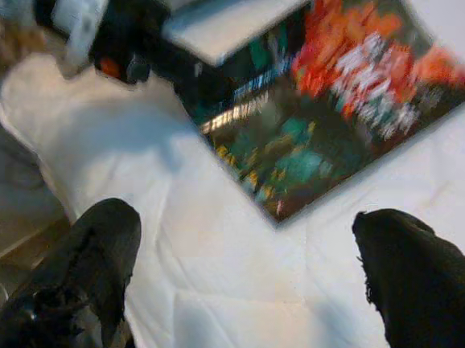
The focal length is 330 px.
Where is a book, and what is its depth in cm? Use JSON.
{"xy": [347, 78], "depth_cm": 25.7}
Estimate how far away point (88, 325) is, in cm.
6.4
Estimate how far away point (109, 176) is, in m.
0.29
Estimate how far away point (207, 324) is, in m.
0.21
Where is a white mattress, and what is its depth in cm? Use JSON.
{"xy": [238, 300], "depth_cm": 20.7}
